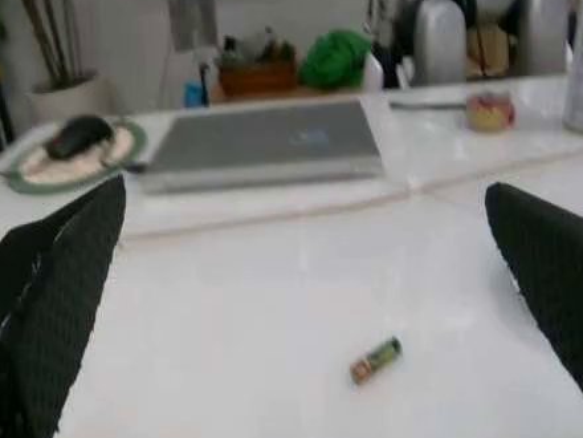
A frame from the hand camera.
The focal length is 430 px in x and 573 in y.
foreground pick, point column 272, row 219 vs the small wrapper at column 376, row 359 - The small wrapper at column 376, row 359
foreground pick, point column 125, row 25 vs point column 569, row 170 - Point column 569, row 170
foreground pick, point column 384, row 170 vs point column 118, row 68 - Point column 384, row 170
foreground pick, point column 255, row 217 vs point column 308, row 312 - Point column 308, row 312
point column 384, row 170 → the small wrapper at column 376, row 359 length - 10 in
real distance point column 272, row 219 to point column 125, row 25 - 84 in
